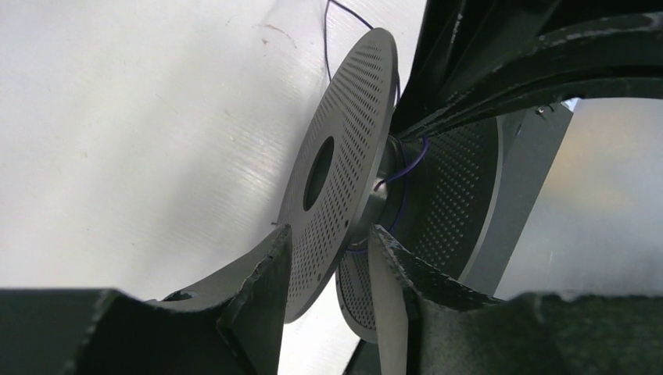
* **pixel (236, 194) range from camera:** 0.316 m
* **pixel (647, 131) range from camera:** 0.489 m
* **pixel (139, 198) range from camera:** 0.291 m
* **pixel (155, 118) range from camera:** 0.294 m
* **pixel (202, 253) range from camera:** 0.308 m
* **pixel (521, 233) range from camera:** 0.420 m
